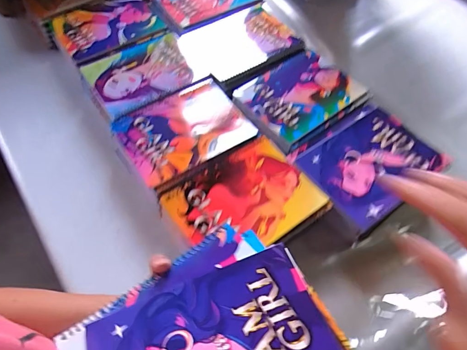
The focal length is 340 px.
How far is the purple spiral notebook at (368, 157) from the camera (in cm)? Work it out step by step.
Opposite edges: (350, 229), (441, 153)
Real size ~ 18.7 cm
Size in pixels = sqrt((441 - 350)**2 + (229 - 153)**2) = 119 px
Distance = focal length * real size / size in pixels = 340 * 18.7 / 119 = 53.4 cm
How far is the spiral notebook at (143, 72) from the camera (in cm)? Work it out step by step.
Opposite edges: (90, 93), (181, 51)
Real size ~ 18.6 cm
Size in pixels = sqrt((181 - 90)**2 + (93 - 51)**2) = 100 px
Distance = focal length * real size / size in pixels = 340 * 18.6 / 100 = 63.2 cm
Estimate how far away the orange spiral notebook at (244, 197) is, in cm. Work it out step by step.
Opposite edges: (184, 238), (298, 169)
Real size ~ 19.6 cm
Size in pixels = sqrt((298 - 184)**2 + (238 - 169)**2) = 133 px
Distance = focal length * real size / size in pixels = 340 * 19.6 / 133 = 50.1 cm
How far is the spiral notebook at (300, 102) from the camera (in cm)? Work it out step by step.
Opposite edges: (254, 125), (336, 66)
Real size ~ 18.5 cm
Size in pixels = sqrt((336 - 254)**2 + (125 - 66)**2) = 101 px
Distance = focal length * real size / size in pixels = 340 * 18.5 / 101 = 62.3 cm
